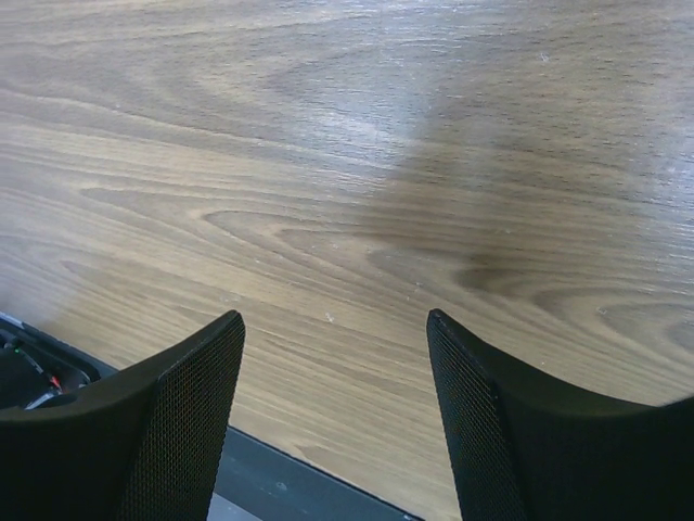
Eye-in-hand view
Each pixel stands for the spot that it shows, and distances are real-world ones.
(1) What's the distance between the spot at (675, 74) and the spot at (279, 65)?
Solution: Around 118 mm
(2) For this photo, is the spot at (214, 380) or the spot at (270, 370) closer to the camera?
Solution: The spot at (214, 380)
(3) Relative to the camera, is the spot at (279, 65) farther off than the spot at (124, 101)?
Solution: No
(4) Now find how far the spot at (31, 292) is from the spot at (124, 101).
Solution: Around 271 mm
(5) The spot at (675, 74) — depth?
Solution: Around 104 mm
